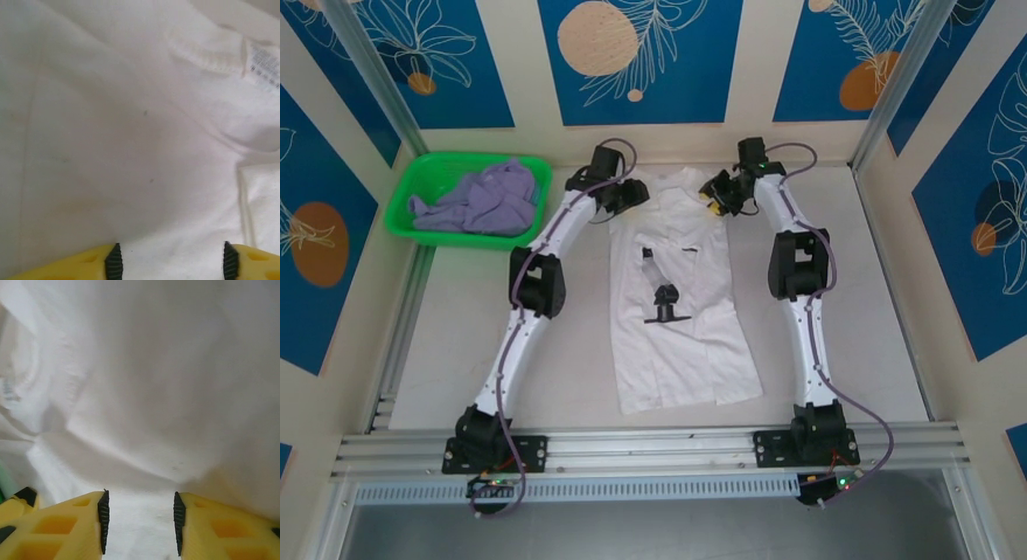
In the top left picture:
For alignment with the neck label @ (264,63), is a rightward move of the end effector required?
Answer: Yes.
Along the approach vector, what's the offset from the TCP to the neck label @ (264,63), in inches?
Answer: Along where the gripper points, the separation between its tips and the neck label @ (264,63) is 3.9 in.
